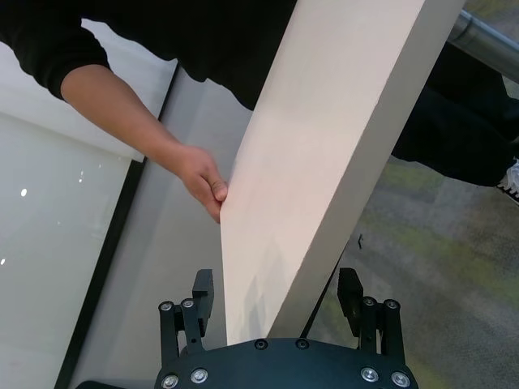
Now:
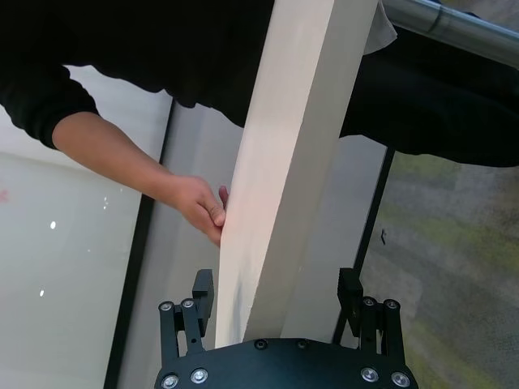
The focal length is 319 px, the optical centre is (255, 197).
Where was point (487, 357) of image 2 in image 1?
[444, 362]
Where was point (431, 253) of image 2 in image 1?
[404, 261]
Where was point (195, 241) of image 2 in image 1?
[175, 223]
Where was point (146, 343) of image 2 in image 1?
[112, 320]
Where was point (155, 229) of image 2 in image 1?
[136, 206]
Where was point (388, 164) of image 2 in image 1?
hidden
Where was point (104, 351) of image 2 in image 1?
[67, 324]
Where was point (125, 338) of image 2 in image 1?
[91, 313]
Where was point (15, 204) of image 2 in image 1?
out of view
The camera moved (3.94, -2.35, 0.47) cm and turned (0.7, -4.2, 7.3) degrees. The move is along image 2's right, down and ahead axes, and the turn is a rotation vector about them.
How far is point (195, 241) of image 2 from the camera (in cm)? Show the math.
In image 1: (175, 223)
Lens distortion: small
With the camera's turn undone = (175, 223) rotated by (-0.7, 4.2, -7.3) degrees = (203, 235)
Parallax in x = 203 − 195 = 8 px, too small to triangulate
Depth ≈ 137.1 cm
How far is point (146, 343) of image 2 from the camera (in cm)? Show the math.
In image 1: (112, 320)
Lens distortion: small
With the camera's turn undone = (112, 320) rotated by (-0.7, 4.2, -7.3) degrees = (155, 336)
Parallax in x = 155 − 146 = 9 px, too small to triangulate
Depth ≈ 139.8 cm
